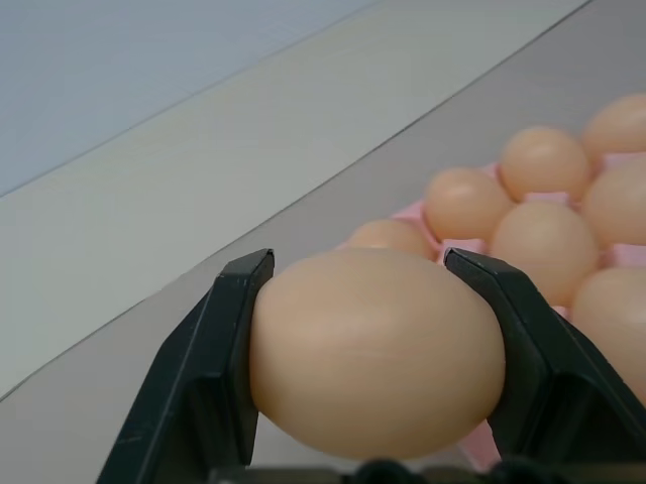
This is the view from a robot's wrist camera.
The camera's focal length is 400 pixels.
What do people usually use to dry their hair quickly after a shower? A hair dryer
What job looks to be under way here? Moving eggs to or from a tray
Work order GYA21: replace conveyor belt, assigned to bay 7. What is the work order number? The work order number is GYA21.
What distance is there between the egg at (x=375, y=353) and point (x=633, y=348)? 0.091 m.
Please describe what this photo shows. A gripper with two dark jaws holds a light brown egg close to the camera. Behind it, more eggs sit in a pink tray on a grey surface. A pale band and a light bluish area fill the upper left.
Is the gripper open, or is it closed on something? It is closed around an egg.
